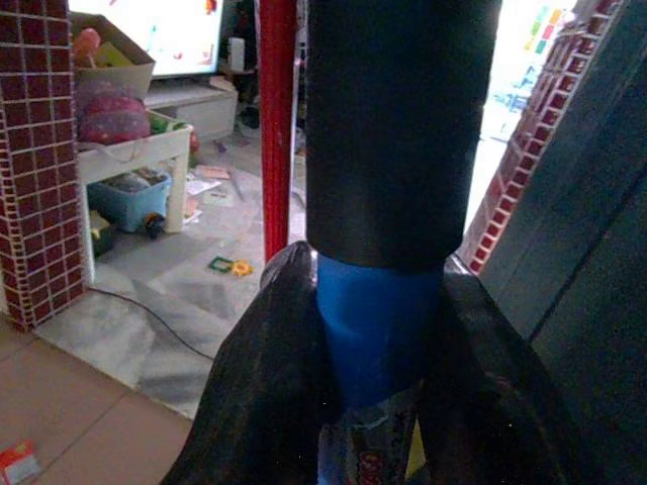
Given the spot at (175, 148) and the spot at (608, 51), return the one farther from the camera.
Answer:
spot at (175, 148)
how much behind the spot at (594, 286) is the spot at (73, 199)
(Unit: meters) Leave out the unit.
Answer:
0.458
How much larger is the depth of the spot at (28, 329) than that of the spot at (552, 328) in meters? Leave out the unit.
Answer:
0.429
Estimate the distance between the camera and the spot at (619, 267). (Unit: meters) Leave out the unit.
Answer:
0.448
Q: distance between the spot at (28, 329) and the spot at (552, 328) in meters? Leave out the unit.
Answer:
1.059
